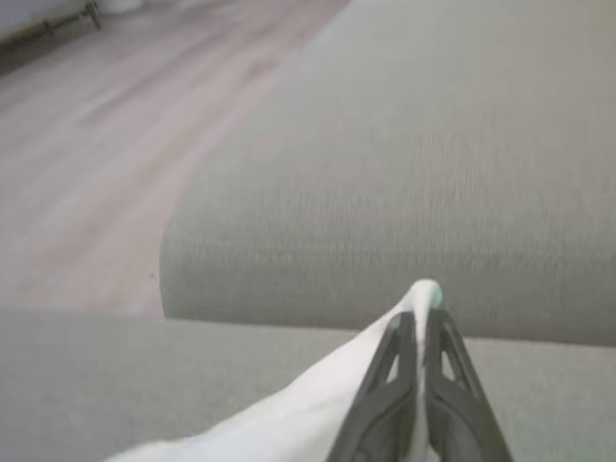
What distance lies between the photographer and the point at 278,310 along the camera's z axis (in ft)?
1.18

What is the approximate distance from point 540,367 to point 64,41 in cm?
293.8

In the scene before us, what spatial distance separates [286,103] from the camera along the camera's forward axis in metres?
0.51

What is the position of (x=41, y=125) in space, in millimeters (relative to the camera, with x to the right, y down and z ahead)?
(-838, -328, 1702)

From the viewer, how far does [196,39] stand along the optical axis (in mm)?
2290

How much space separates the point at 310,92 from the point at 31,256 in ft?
2.69

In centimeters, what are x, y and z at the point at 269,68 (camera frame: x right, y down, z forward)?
(-12.7, -59.0, 179.1)

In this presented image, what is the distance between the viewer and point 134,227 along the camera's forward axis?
42.41 inches

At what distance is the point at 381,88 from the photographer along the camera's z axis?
0.47 metres

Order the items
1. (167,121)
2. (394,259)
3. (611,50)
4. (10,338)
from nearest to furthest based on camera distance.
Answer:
1. (10,338)
2. (394,259)
3. (611,50)
4. (167,121)

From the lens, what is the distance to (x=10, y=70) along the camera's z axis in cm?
234.6

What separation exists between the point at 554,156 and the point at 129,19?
9.682 ft

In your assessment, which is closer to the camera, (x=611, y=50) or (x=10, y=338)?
(x=10, y=338)

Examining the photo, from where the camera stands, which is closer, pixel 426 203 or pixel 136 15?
pixel 426 203

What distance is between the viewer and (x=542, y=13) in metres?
0.61

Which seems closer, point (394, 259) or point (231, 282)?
point (394, 259)

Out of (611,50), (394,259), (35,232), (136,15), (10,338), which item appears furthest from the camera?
(136,15)

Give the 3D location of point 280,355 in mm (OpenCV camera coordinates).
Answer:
(-14, 62, 227)

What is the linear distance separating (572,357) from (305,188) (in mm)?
248

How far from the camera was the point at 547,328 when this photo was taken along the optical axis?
28.4cm

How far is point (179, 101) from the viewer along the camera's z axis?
166.3 cm

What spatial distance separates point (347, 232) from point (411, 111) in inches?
6.01

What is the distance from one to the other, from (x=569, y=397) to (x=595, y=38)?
531 mm
